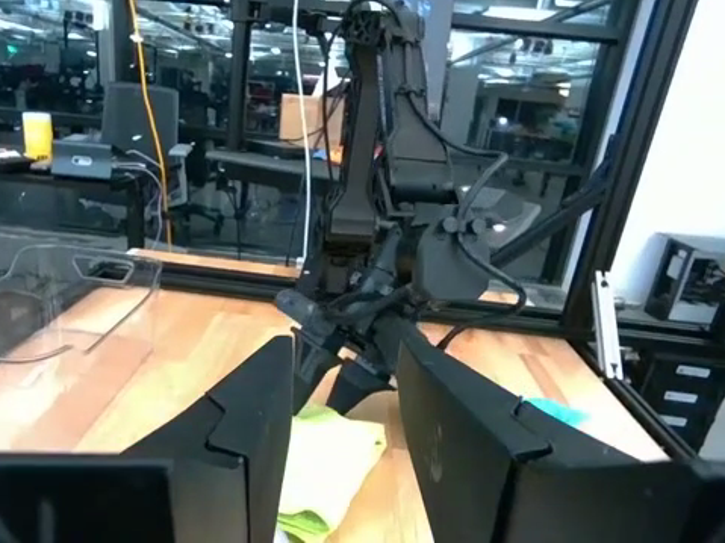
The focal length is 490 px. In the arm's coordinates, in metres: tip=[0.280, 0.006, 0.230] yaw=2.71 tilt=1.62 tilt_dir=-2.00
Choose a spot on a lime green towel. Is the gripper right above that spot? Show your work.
Lime green towel: at (336, 449)
Going straight down, the gripper lands: below the image
Offset right in the image ~ 0.043 m
Offset up in the image ~ 0.283 m
Image right, in the arm's axes = (cos(yaw), sin(yaw)) = (cos(2.71), sin(2.71)) = (-0.908, 0.418)
Image up, in the arm's axes = (-sin(yaw), cos(yaw)) = (-0.418, -0.908)
Move = offset right * image right + offset up * image up = 0.043 * (-0.908, 0.418) + 0.283 * (-0.418, -0.908) = (-0.157, -0.239) m
Goal = tip + move = (0.280, 0.006) + (-0.157, -0.239) = (0.123, -0.233) m
Distance to move = sqrt((-0.157)**2 + (-0.239)**2) = 0.286 m
Lined up (within 0.02 m)? 0.286 >= 0.02, so no
